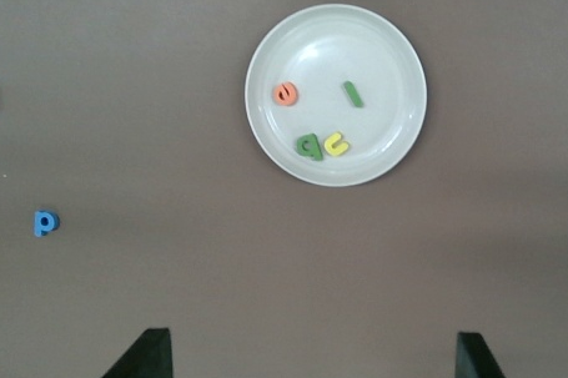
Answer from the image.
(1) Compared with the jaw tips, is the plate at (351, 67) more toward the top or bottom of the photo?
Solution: top
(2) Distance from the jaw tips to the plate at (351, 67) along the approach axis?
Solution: 39.3 centimeters
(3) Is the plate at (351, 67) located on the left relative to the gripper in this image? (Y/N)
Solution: N
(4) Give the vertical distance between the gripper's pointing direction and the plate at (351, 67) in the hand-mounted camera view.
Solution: up: 12.5 centimeters
